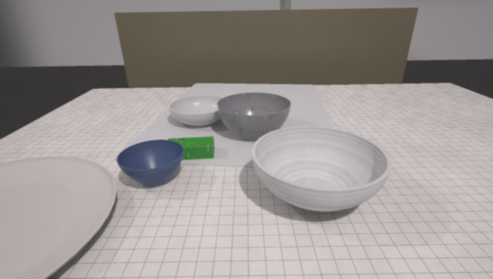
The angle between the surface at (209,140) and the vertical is 90°.
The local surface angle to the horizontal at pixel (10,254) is 0°.
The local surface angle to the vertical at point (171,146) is 18°.
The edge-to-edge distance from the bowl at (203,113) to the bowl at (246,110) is 0.5cm.
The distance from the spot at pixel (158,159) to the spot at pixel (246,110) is 21.7cm.
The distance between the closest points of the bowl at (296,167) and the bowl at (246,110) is 5.8cm.
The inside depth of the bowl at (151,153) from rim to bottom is 3.6cm.
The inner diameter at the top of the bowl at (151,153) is 8.2cm.
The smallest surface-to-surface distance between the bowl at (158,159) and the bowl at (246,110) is 9.9cm.
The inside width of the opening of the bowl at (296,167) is 14.9cm.
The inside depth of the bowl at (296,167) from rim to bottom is 5.6cm.
